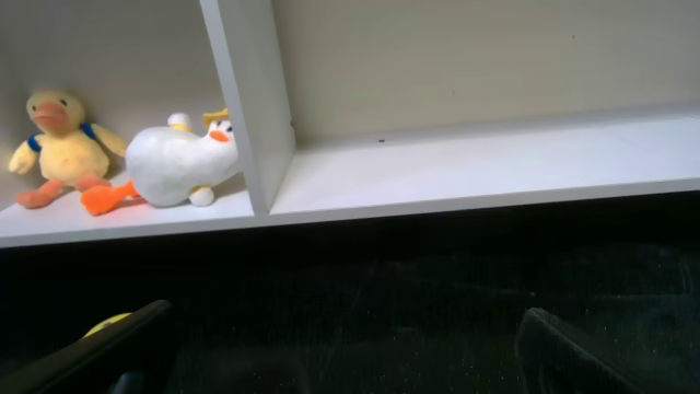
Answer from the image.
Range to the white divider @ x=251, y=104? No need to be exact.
Estimated at 0.29 meters.
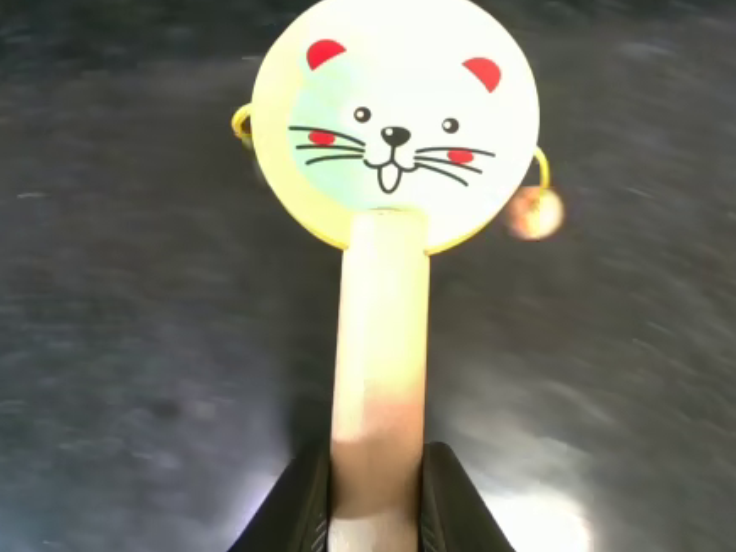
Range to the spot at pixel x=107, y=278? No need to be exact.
Estimated at 0.20 meters.
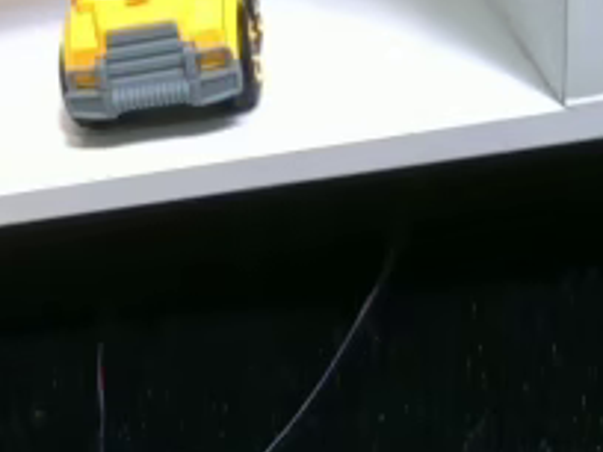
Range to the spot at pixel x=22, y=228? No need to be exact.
Estimated at 0.45 meters.
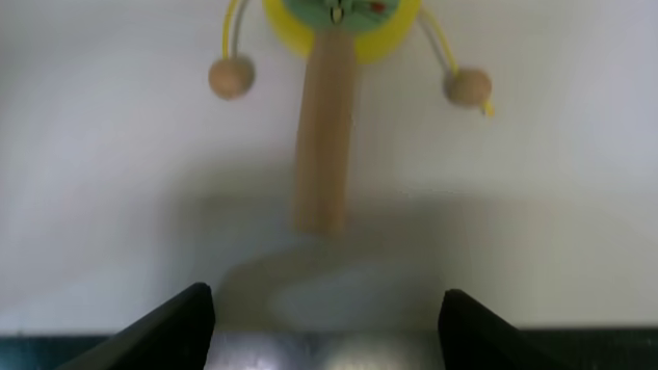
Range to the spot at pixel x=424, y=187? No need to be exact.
Estimated at 0.10 meters.
